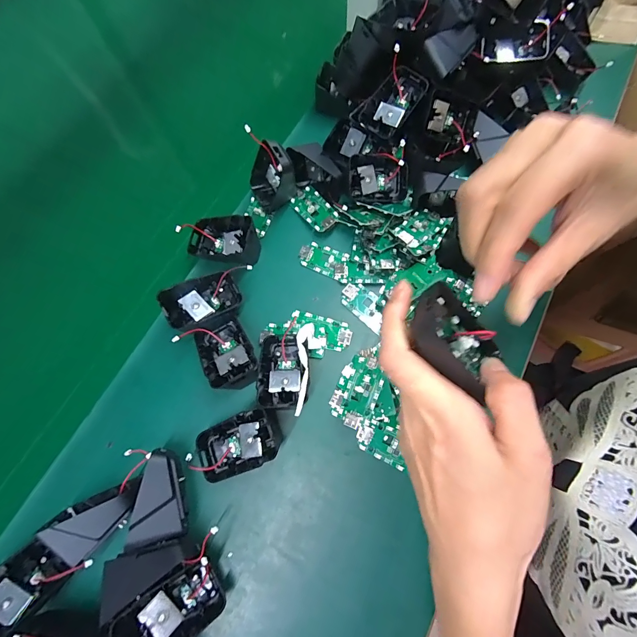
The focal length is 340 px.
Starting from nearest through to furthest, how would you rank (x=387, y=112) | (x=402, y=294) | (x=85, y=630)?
(x=402, y=294) → (x=85, y=630) → (x=387, y=112)

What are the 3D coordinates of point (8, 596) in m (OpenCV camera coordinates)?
(-0.234, 0.210, 0.285)

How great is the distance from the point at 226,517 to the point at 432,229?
0.333 m

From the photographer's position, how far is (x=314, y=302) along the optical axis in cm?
35.2

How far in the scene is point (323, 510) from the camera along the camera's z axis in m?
0.304

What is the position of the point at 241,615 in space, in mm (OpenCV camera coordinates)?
(-60, 238, 288)

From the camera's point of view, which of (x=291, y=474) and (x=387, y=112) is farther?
(x=387, y=112)

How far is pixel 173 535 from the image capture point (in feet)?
0.912

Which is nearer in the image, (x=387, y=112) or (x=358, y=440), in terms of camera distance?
(x=358, y=440)

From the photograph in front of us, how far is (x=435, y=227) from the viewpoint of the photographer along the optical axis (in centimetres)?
35.0

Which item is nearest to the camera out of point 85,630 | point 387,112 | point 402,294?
point 402,294

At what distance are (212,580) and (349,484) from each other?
132mm

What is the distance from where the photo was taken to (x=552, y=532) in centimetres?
21.5

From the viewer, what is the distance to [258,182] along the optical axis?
378 mm

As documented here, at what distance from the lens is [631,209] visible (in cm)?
15.3

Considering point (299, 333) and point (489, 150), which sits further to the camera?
point (489, 150)

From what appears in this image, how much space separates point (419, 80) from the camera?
33.6 centimetres

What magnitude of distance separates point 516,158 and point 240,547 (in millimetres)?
346

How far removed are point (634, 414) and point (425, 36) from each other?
380 mm

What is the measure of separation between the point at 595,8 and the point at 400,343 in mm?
576

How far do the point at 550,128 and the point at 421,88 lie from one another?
0.816ft

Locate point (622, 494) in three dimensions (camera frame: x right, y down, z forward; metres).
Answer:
(0.184, 0.106, 0.197)

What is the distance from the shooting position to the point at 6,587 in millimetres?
288
